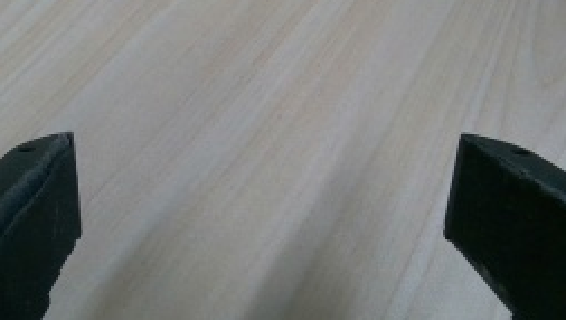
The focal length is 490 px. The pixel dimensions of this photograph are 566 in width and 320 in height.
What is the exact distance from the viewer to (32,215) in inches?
2.66

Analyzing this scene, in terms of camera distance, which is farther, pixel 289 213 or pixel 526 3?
pixel 526 3

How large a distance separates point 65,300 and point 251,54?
9.1 centimetres

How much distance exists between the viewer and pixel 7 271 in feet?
0.20

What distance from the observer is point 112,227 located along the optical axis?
0.13 metres

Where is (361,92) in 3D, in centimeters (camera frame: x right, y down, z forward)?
(2.4, -2.1, 15.7)

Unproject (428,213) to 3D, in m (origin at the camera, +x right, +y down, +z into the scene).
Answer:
(0.040, 0.015, 0.145)

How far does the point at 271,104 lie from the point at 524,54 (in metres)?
0.09

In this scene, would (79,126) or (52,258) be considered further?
(79,126)

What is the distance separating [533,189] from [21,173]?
7.9 cm

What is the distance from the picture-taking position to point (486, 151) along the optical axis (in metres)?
0.09

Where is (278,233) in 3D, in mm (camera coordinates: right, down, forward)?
(-2, 20, 134)

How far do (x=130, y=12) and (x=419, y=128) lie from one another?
0.10 m

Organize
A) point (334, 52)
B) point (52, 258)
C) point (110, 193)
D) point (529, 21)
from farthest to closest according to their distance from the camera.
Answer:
1. point (529, 21)
2. point (334, 52)
3. point (110, 193)
4. point (52, 258)

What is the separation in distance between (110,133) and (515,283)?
105 millimetres

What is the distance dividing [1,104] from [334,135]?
0.10m

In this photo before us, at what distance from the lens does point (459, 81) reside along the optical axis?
0.546ft

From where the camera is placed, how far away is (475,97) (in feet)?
0.54

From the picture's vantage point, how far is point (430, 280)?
13.7 cm

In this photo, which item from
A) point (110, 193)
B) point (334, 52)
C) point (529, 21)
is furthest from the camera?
point (529, 21)

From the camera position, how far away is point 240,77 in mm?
152

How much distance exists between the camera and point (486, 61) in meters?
0.17

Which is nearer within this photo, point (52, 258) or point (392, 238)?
point (52, 258)
